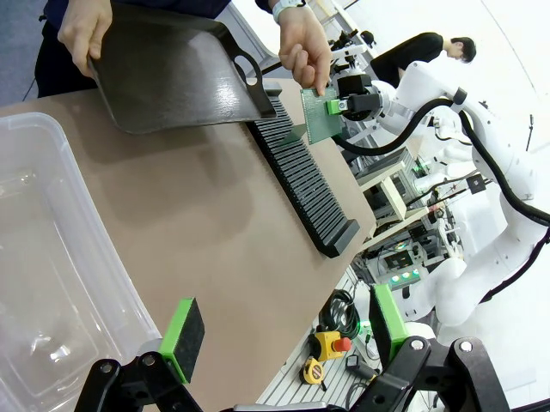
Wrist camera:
Query: What is the true 3D distance from pixel (344, 212) to pixel (182, 118)?
Result: 61.4 cm.
Query: Where along the depth axis is pixel (132, 120), counting from the camera?
Result: 40.5 cm.
Query: Checking: how far is pixel (182, 118) from my camera right now?
Result: 48.0 cm.
Query: Ranking pixel (70, 269) and pixel (207, 137) by distance from the camera, which comes out farther?
Result: Pixel (207, 137).
Query: So how far away from us is pixel (133, 384) in this picture?
Result: 8.6 cm.
Query: What's the distance to pixel (51, 105) from the camera position?
Result: 37.4 cm.
Query: How far away from the viewer does pixel (344, 212) sit?
Result: 94.8 cm.
